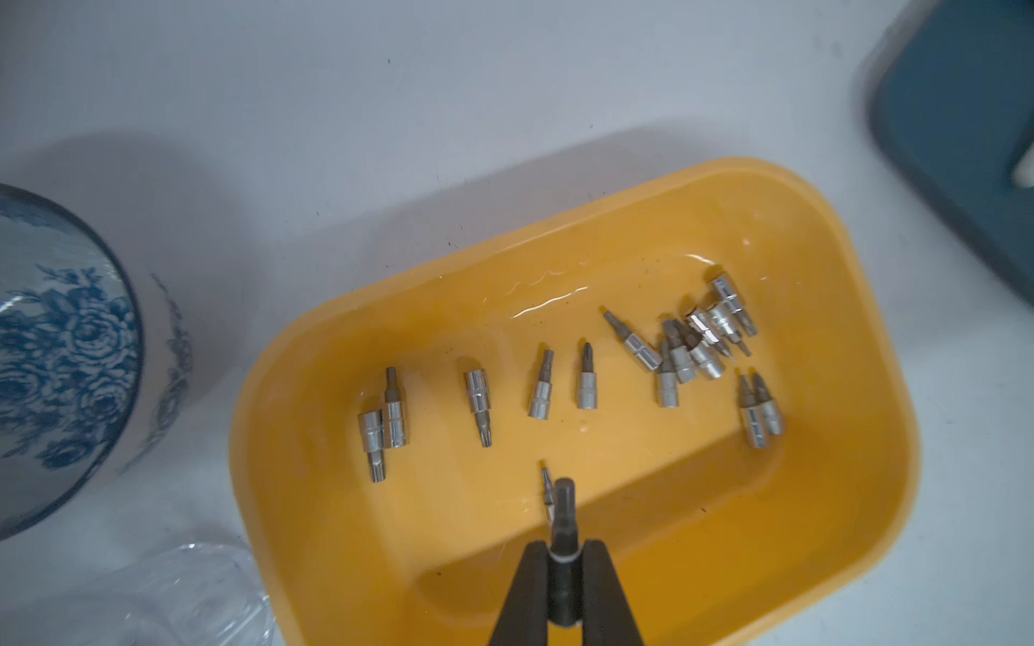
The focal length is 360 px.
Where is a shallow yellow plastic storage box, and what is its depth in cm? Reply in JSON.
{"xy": [738, 532], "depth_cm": 17.8}
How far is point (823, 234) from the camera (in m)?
0.165
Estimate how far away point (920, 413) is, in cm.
22.5
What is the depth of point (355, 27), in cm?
20.7
